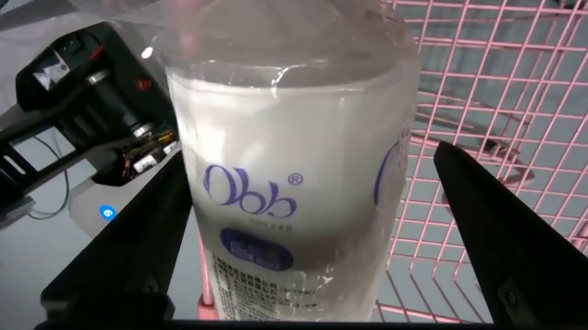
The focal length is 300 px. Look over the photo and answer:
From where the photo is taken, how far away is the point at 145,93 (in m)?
0.642

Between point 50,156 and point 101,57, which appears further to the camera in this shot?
point 50,156

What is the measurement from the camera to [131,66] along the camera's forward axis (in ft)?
2.039

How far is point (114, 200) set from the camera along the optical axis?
0.767m

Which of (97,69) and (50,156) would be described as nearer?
(97,69)

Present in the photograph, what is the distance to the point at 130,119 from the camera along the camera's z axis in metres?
0.708

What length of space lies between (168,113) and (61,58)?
264mm

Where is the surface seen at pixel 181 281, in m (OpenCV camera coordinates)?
(-0.386, 0.408, 1.066)

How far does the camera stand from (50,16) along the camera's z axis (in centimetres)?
57.3

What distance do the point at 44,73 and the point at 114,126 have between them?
0.187 m

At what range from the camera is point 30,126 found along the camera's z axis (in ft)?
1.851

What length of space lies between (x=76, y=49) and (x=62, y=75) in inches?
3.37

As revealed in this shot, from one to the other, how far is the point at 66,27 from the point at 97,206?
1.407 feet

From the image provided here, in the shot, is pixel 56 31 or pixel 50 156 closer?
pixel 56 31

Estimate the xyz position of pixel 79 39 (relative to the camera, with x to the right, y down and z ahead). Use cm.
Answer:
(-44.1, -26.7, 62.8)

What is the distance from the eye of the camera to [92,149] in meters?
0.683

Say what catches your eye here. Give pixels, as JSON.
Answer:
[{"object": "pack", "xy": [294, 211]}]

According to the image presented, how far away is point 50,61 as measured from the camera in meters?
0.665
